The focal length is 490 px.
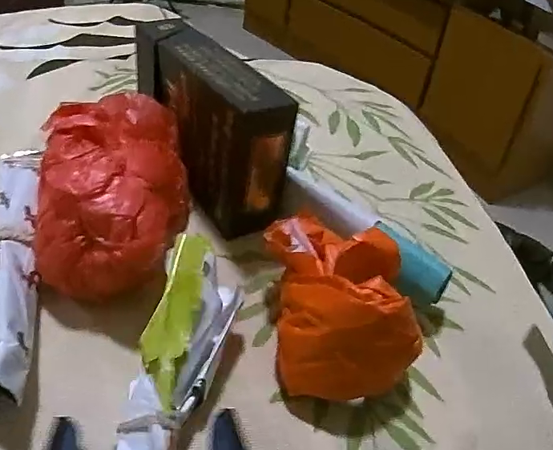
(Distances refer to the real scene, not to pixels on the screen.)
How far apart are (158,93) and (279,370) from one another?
120 millimetres

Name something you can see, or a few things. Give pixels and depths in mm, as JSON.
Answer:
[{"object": "orange plastic bag", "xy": [345, 323], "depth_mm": 118}, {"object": "dark box", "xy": [233, 131], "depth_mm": 151}, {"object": "teal-capped tube", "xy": [417, 263], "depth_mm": 158}, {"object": "silver wrapper", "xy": [1, 291], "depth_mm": 119}, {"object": "red plastic bag", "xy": [109, 195], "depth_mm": 127}]

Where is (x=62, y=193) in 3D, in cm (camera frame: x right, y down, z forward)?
(-5.8, -1.0, 12.7)

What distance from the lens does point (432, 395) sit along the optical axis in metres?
0.14

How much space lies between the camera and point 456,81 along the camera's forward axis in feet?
4.48

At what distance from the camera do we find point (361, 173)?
224mm

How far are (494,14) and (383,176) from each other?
4.618ft

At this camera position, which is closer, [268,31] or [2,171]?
[2,171]

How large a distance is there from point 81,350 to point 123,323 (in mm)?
15

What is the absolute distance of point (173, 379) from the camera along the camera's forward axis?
0.11m

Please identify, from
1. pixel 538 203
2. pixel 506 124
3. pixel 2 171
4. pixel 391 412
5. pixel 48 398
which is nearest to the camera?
pixel 48 398

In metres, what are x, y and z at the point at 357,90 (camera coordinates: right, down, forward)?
(0.053, -0.084, 0.300)

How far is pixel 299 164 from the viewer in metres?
0.21

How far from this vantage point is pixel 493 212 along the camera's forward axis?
137.3 centimetres

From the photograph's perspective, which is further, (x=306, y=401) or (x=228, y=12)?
(x=228, y=12)

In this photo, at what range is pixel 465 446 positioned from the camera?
0.430 feet

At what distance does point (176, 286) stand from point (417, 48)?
4.966ft

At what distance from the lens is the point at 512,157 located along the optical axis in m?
1.31
